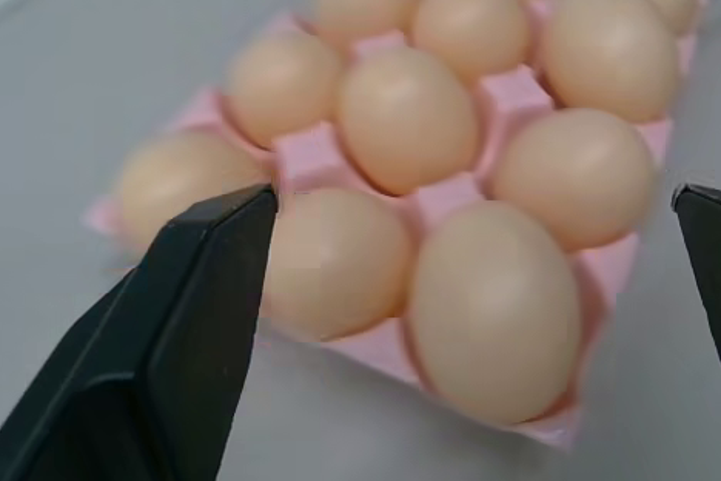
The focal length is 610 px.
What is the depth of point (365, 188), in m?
0.164
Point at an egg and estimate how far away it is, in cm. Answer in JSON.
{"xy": [492, 315], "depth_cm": 12.2}
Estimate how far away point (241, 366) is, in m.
0.082
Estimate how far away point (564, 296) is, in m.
0.127
